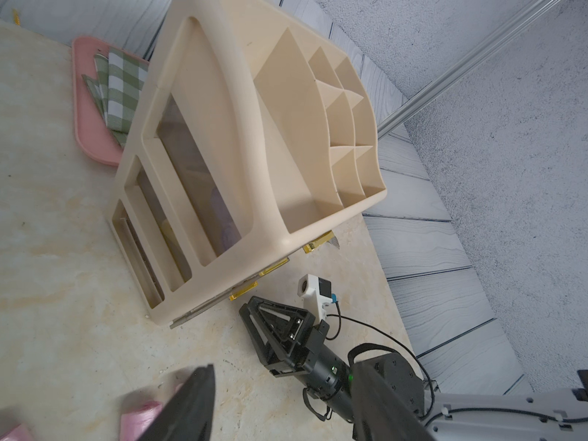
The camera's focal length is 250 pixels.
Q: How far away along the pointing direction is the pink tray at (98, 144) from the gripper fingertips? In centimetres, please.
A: 29.3 centimetres
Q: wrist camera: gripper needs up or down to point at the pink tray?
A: up
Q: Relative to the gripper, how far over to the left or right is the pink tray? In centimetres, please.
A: 24.5 centimetres to the left
